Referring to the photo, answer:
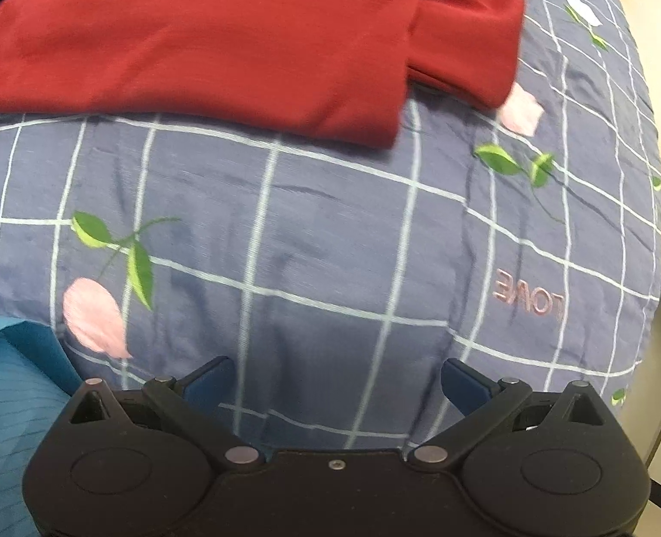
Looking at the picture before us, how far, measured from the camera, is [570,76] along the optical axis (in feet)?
0.61

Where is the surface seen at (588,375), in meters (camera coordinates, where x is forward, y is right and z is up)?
(0.181, 0.204, -0.082)

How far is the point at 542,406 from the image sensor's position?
0.07m

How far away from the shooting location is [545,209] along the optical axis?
0.18 m

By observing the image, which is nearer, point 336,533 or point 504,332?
point 336,533

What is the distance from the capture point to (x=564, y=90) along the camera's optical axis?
18.6cm

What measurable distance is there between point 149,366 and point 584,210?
319 millimetres

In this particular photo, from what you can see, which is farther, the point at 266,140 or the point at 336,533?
the point at 266,140

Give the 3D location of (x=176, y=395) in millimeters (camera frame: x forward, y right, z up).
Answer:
(77, -43, -35)

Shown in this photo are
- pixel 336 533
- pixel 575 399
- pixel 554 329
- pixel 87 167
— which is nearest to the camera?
pixel 336 533

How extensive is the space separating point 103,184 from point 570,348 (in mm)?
330

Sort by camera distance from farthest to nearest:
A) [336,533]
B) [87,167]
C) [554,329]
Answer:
[554,329] > [87,167] > [336,533]

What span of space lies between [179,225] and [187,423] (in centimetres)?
11.3

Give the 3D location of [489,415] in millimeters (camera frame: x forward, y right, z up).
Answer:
(67, 40, -36)

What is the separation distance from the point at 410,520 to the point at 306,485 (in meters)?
0.02

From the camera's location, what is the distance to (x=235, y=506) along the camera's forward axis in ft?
0.13

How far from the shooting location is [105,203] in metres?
0.15

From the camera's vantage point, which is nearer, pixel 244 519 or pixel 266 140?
pixel 244 519

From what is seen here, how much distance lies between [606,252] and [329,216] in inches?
9.19

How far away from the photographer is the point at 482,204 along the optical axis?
17.3cm

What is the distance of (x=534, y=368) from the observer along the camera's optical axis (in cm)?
17.7

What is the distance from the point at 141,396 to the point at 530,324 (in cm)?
21.5

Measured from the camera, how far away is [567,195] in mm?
186
